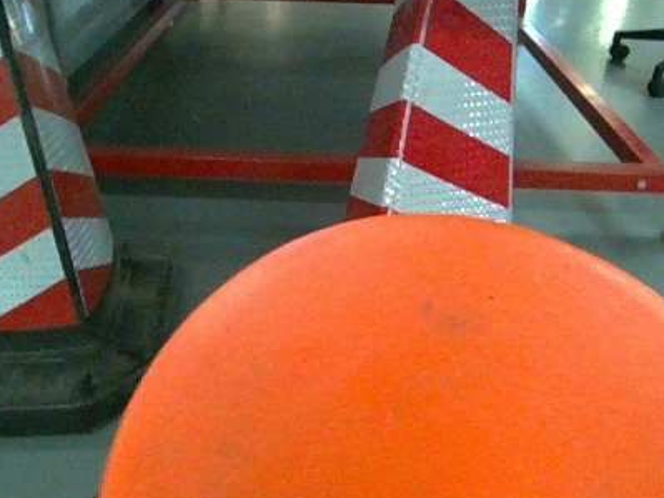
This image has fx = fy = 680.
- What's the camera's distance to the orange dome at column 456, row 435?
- 7.4 cm
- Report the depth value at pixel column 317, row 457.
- 7.3 cm
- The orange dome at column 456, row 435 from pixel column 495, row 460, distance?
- 0.5 cm
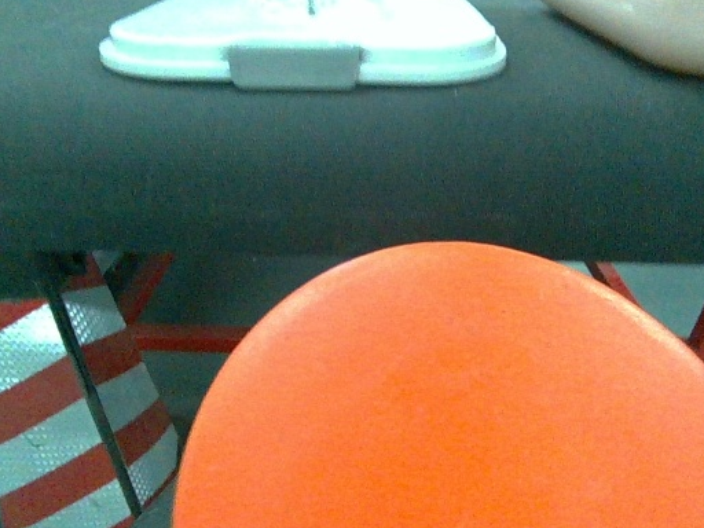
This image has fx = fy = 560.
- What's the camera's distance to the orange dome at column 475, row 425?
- 6.4 cm
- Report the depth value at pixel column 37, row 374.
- 63.9 cm
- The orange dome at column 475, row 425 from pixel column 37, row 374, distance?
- 69.5 cm
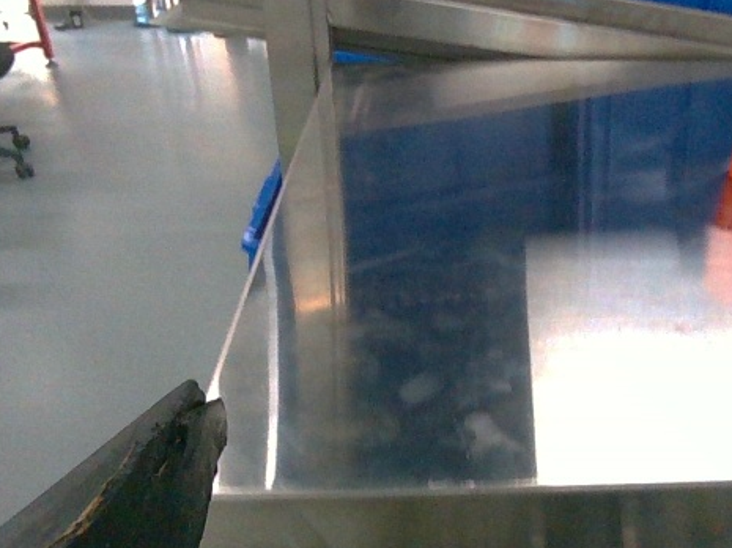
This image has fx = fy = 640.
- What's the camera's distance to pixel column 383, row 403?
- 22.9 cm
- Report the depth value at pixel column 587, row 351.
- 24.5 cm
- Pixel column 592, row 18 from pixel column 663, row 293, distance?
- 51.4 cm
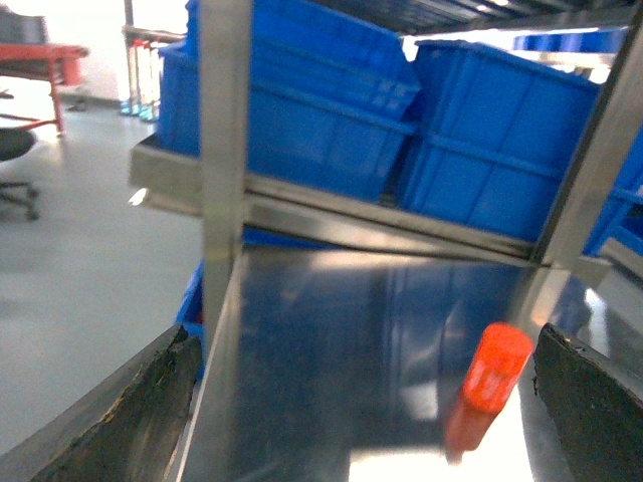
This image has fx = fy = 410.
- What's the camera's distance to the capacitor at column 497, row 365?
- 39.8 cm
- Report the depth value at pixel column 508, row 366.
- 39.3 cm
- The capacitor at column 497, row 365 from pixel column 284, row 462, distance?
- 22.3 cm
